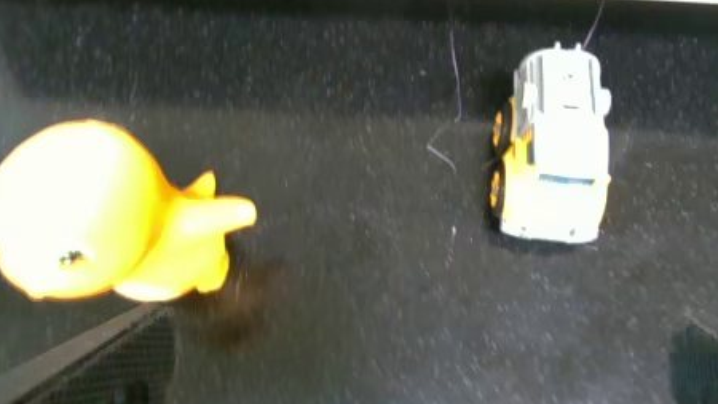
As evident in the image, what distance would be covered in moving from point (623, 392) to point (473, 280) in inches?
4.01

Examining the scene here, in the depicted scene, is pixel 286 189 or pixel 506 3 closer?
pixel 286 189

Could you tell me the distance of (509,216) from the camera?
29.7 cm

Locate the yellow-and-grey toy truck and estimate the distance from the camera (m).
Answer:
(556, 147), 0.266 m

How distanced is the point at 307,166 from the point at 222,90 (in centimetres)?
9.0

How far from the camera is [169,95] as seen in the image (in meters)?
0.376

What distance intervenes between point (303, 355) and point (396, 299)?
0.062 metres

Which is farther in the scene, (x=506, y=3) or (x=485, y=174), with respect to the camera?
(x=506, y=3)

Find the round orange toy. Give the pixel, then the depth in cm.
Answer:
(94, 213), 20.3 cm

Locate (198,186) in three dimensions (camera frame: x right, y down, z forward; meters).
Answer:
(-0.102, -0.011, 0.337)

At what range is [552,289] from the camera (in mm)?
305

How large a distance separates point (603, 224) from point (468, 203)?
3.41 inches

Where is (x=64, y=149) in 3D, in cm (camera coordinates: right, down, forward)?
(-11.5, -2.1, 20.8)

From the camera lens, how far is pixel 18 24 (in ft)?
1.344

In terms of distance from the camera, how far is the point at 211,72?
381 millimetres

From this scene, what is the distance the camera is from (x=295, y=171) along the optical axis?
346 millimetres

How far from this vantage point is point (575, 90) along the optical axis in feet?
0.897

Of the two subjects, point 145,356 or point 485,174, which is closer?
point 145,356

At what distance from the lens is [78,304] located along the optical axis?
321 mm
